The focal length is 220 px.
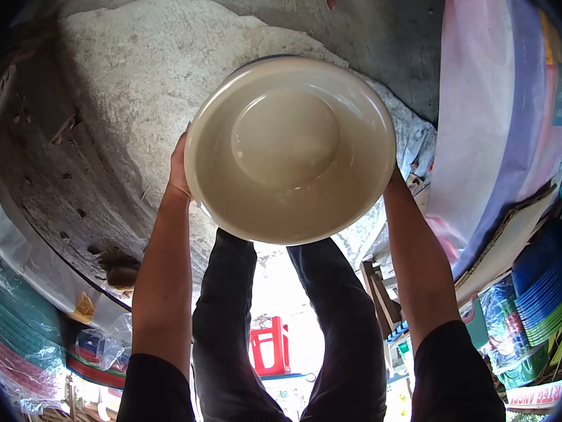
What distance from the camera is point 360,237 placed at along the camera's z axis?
2.850 ft

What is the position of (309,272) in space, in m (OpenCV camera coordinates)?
(0.067, 0.145, 0.498)

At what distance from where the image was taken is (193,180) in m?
0.30

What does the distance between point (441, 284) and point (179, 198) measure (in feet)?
1.30

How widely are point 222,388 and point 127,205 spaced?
2.069 ft

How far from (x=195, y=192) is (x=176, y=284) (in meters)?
0.14

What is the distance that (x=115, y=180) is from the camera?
0.55 metres

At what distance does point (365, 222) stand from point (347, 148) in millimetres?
510

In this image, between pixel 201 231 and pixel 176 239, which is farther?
pixel 201 231

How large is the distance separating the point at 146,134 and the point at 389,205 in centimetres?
59.6

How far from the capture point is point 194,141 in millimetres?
261

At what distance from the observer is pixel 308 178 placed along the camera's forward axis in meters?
0.48

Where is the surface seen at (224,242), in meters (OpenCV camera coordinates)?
(-0.147, 0.082, 0.552)

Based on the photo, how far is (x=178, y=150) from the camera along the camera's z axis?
0.30m

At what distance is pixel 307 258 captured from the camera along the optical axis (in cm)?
52.2

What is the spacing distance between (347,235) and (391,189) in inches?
20.63

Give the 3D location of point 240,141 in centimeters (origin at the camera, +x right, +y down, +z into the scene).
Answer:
(-7.4, -12.7, 37.7)

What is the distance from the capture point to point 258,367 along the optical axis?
4.615 feet

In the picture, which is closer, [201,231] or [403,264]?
[403,264]

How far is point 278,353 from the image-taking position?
128.4 centimetres
